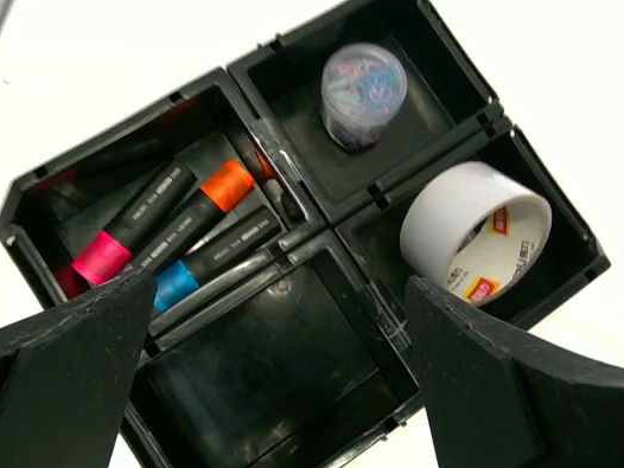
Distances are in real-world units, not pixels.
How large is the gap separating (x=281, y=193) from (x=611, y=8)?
0.359 m

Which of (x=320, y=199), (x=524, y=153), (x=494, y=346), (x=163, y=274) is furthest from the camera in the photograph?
(x=524, y=153)

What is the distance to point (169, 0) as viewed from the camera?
366 millimetres

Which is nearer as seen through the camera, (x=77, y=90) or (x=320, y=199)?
(x=320, y=199)

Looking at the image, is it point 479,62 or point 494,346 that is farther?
point 479,62

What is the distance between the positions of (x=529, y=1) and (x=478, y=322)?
0.415 meters

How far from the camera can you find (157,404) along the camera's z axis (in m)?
0.314

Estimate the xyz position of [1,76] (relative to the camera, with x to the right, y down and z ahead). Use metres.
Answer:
(-0.234, -0.119, 0.340)

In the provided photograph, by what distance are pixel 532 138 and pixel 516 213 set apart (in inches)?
4.60

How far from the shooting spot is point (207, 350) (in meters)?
0.333

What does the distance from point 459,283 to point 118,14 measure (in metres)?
0.331

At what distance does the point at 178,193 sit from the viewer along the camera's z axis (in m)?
0.334

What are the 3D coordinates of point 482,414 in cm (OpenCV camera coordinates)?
(3.2, 3.4, 8.9)

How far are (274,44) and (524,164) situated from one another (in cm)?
20.1

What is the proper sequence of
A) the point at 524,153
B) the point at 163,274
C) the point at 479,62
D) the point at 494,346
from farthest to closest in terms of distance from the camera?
the point at 479,62
the point at 524,153
the point at 163,274
the point at 494,346

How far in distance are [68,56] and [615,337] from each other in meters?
0.486

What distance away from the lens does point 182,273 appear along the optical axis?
32.0cm

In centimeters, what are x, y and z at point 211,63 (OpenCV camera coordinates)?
(-7.9, -13.5, 36.4)

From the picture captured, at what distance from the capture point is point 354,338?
1.148 ft

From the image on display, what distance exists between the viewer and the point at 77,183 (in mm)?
290

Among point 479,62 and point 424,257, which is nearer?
point 424,257

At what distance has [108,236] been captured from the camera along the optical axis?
31.6 centimetres

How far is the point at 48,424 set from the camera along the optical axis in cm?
8.8
